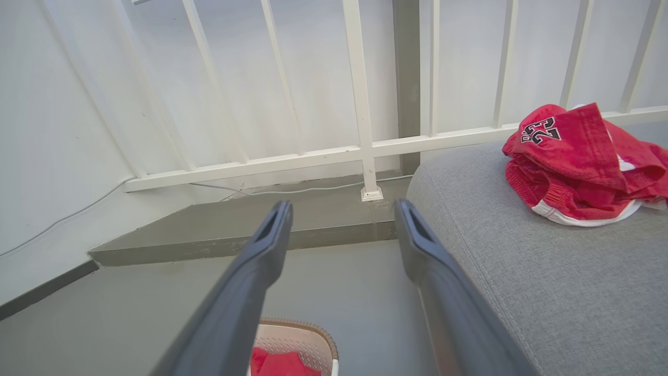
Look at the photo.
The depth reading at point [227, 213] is 94.4cm.
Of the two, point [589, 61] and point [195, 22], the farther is point [589, 61].
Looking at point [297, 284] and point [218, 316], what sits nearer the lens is point [218, 316].
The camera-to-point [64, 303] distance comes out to 76.5cm.
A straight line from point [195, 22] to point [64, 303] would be 95.3cm long.
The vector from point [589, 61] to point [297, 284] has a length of 118.8cm.
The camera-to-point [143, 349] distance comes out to 59.7cm.
